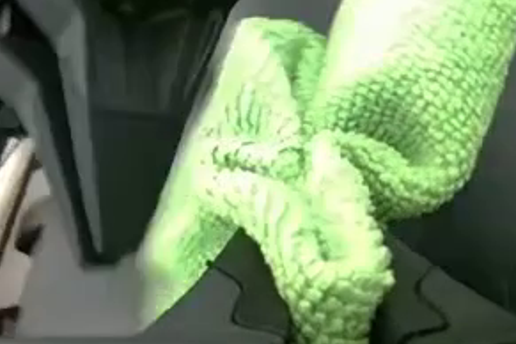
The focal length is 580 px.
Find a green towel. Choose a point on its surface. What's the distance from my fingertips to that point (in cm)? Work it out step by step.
Where the fingertips would meet: pixel (298, 216), depth: about 10.9 cm
Green towel: pixel (334, 142), depth: about 10.1 cm
Forward = object depth - fingertip depth = 10.1 - 10.9 = -0.8 cm
Right of the fingertips: about 0.5 cm
Down from the fingertips: about -1.4 cm
Total distance = sqrt(forward^2 + right^2 + down^2) = sqrt((-0.8)^2 + 0.5^2 + (-1.4)^2) = 1.7 cm
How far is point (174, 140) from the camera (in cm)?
14.8
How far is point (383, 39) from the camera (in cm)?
10.6
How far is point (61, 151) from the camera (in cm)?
13.9
